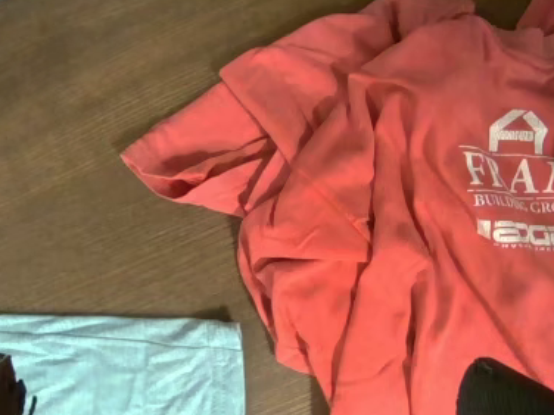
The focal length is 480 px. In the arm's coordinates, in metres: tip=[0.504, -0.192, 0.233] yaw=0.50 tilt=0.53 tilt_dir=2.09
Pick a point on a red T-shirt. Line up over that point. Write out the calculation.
Red T-shirt: pixel (457, 164)
Going straight down, the gripper lands at: (244, 291)
Error right in the picture ≈ 0.137 m
Error up in the picture ≈ 0.084 m
Picture right, in the arm's axes = (cos(yaw), sin(yaw)) = (cos(0.50), sin(0.50)) = (0.878, 0.479)
Picture up, in the arm's axes = (-sin(yaw), cos(yaw)) = (-0.479, 0.878)
Move = error right * picture right + error up * picture up = 0.137 * (0.878, 0.479) + 0.084 * (-0.479, 0.878) = (0.080, 0.139) m
Goal = tip + move = (0.504, -0.192) + (0.080, 0.139) = (0.584, -0.053) m
Distance to move = sqrt(0.080^2 + 0.139^2) = 0.160 m
Lined up already (within 0.02 m)? 0.160 >= 0.02, so no
